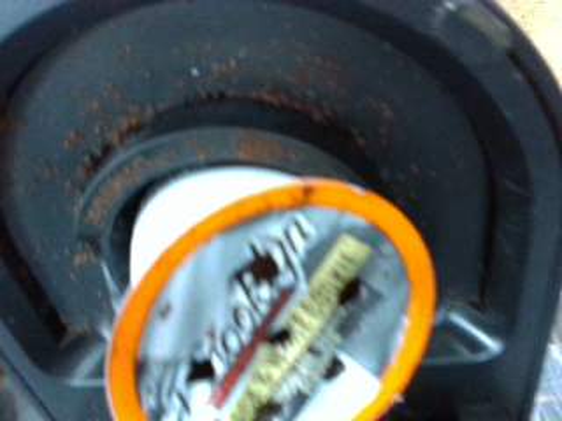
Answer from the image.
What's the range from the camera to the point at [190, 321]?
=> 7.4cm
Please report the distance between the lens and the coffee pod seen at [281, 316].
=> 7.8cm
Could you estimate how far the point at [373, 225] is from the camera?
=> 7.7cm
